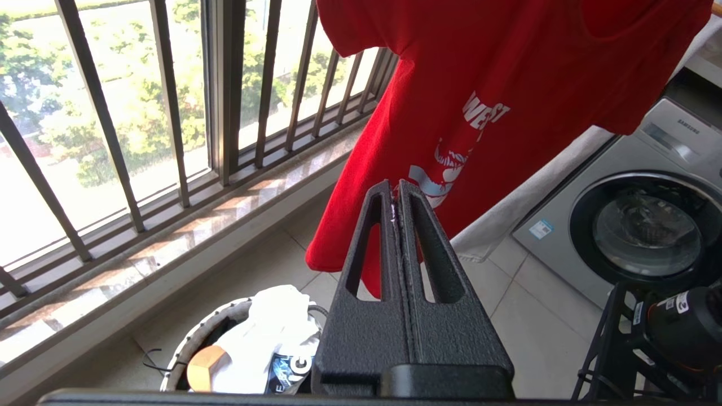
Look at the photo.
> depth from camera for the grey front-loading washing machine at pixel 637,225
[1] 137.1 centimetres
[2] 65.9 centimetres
[1]
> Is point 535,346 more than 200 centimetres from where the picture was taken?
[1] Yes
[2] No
[2]
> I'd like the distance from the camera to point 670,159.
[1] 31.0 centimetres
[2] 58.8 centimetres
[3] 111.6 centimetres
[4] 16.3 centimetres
[3]
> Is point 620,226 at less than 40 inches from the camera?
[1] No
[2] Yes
[1]
